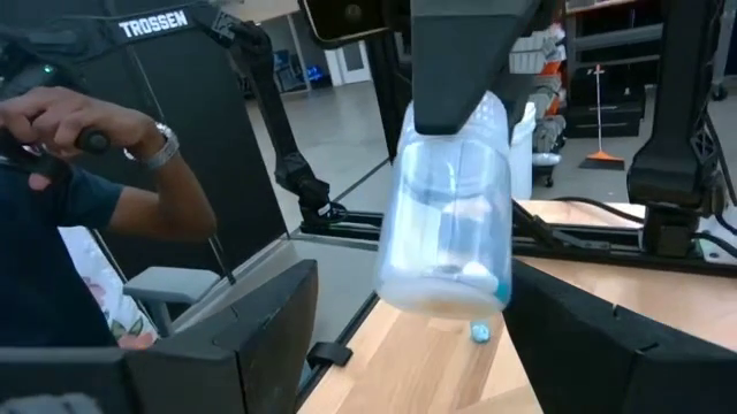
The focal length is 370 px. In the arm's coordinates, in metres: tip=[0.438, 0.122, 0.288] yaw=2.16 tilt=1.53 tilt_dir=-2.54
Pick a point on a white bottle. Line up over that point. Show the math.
White bottle: at (443, 268)
Going straight down, the gripper lands at: (405, 271)
Offset right in the image ≈ 0.010 m
Offset up in the image ≈ -0.019 m
Image right, in the arm's axes = (cos(yaw), sin(yaw)) = (cos(2.16), sin(2.16)) = (-0.556, 0.831)
Image up, in the arm's axes = (-sin(yaw), cos(yaw)) = (-0.831, -0.556)
Move = offset right × image right + offset up × image up = 0.010 × (-0.556, 0.831) + (-0.019) × (-0.831, -0.556) = (0.010, 0.019) m
New position = tip + move = (0.438, 0.122) + (0.010, 0.019) = (0.448, 0.141) m
Length of the move = √(0.010² + 0.019²) = 0.021 m
Lined up to begin with (within 0.02 m)? 0.021 ≥ 0.02, so no
